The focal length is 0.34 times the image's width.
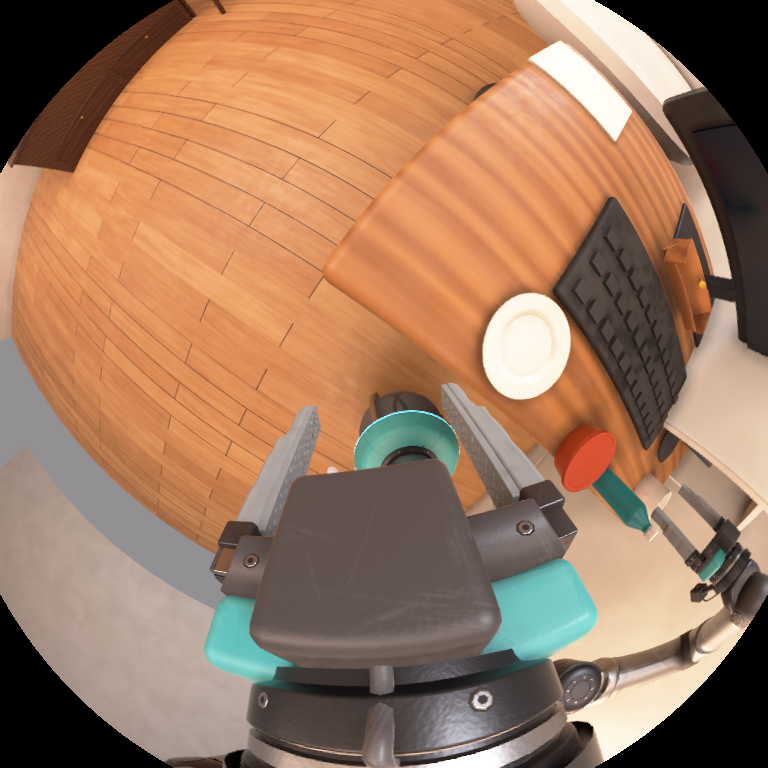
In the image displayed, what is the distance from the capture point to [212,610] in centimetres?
220.4

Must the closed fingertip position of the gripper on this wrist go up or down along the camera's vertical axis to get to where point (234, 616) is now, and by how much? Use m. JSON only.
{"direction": "down", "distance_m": 0.035}

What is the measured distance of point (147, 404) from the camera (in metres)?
1.105

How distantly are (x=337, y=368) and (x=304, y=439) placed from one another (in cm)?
98.3

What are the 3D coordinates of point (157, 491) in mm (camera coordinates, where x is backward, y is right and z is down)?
(-1350, -1706, 809)

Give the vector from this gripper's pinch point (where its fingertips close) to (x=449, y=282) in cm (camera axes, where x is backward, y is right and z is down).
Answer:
(-11.0, 7.7, -13.0)

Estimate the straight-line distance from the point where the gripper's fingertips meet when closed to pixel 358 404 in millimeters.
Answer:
1001

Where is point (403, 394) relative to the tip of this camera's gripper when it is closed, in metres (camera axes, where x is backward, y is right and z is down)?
(-0.797, 0.074, 0.024)

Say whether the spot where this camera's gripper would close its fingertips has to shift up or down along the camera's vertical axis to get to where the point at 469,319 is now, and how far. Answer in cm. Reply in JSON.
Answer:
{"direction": "up", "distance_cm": 9.1}

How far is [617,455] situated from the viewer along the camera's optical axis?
0.405m

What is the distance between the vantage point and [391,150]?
774 millimetres

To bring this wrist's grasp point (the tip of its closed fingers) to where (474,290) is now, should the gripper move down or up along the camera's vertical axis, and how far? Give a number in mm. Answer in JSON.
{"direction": "up", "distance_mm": 123}

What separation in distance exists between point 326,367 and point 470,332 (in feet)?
2.837

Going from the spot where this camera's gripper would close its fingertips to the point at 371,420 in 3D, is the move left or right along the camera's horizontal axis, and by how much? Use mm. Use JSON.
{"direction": "left", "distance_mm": 41}

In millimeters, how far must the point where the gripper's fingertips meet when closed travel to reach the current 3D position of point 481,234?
238

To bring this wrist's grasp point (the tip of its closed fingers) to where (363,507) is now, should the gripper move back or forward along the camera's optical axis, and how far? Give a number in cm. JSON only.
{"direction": "back", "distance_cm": 12.9}

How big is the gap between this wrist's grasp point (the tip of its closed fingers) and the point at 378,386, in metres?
0.967

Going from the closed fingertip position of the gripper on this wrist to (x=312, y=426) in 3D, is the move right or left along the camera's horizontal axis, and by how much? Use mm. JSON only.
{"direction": "left", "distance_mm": 39}

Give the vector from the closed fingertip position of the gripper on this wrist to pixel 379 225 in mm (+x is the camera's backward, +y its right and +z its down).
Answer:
(-84, -2, -187)

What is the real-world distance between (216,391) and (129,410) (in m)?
0.810
